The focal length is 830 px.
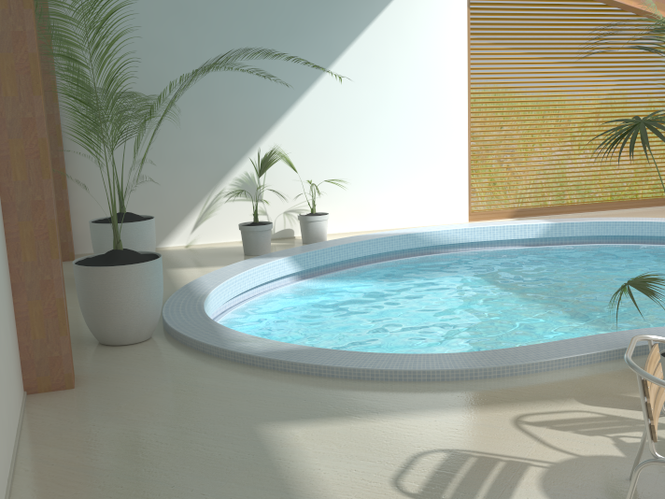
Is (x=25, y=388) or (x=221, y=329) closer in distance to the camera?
(x=25, y=388)

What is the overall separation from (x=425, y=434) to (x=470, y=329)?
305 centimetres

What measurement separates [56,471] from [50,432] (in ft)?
1.87

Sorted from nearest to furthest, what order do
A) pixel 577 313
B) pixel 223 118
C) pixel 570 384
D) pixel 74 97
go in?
1. pixel 570 384
2. pixel 74 97
3. pixel 577 313
4. pixel 223 118

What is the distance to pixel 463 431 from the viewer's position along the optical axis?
14.6 feet

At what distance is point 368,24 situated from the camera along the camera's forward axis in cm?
1111

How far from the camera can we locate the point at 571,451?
13.6ft

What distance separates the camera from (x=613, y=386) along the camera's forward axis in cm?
504

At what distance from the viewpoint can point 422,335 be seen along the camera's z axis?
7261 mm

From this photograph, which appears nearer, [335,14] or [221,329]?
[221,329]

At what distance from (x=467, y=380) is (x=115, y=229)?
117 inches

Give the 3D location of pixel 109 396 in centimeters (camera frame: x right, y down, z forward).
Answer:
(-140, 93, 530)

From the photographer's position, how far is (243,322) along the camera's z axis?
7.97 m

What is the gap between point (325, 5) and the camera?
10906mm

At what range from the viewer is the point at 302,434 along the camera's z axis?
179 inches

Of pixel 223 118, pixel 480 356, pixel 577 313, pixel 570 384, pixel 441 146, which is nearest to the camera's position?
pixel 570 384

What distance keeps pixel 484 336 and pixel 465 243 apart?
424 centimetres

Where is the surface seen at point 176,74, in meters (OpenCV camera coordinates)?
(-1.92, -2.17, 10.52)

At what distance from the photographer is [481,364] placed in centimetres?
533

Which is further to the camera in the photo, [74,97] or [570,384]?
[74,97]

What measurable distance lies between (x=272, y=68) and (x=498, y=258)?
3.82 m

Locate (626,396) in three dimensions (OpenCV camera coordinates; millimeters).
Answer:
(1766, 884, 4856)

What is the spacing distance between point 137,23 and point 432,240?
4.57m
